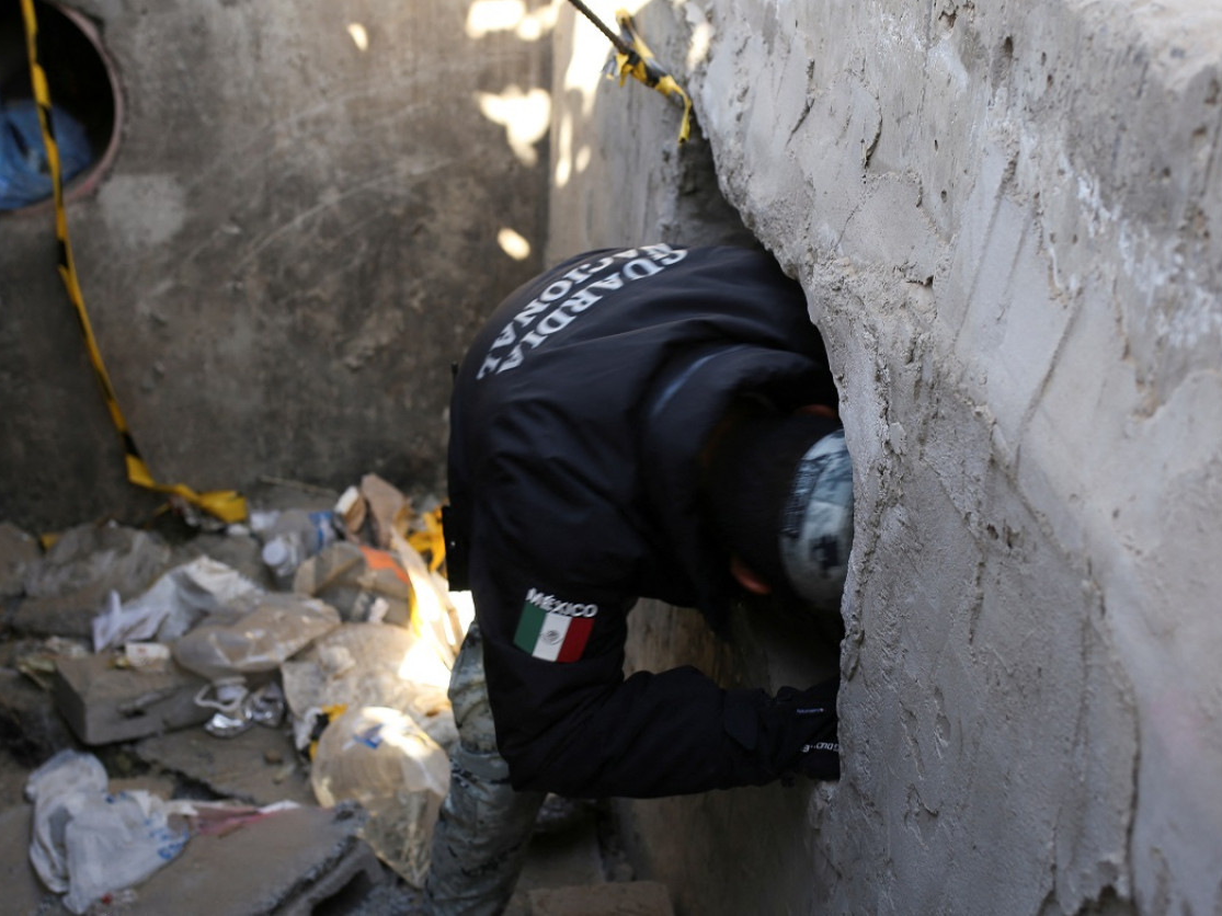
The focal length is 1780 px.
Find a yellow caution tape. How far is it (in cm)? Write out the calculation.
Position in the image: (649, 69)
Edges: (616, 13), (689, 137)
Apparent size = sqrt((689 - 616)**2 + (137 - 13)**2) = 144 px
True size ~ 16.3 cm
Depth = focal length * true size / apparent size = 1780 * 16.3 / 144 = 201.5 cm
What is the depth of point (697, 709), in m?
1.606
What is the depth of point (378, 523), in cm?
306.6
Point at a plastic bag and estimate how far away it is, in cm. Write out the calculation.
Position in the image: (385, 783)
Edges: (349, 710), (425, 879)
Apparent size = sqrt((425 - 349)**2 + (879 - 710)**2) = 185 px
True size ~ 24.5 cm
Depth = focal length * true size / apparent size = 1780 * 24.5 / 185 = 235.7 cm
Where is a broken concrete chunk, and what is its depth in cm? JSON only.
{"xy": [263, 866], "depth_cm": 210.4}
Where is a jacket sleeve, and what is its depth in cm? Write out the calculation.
Position in the image: (616, 710)
Edges: (484, 656), (790, 769)
Apparent size = sqrt((790 - 484)**2 + (769 - 656)**2) = 326 px
True size ~ 29.2 cm
Depth = focal length * true size / apparent size = 1780 * 29.2 / 326 = 159.4 cm
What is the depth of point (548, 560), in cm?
157.5
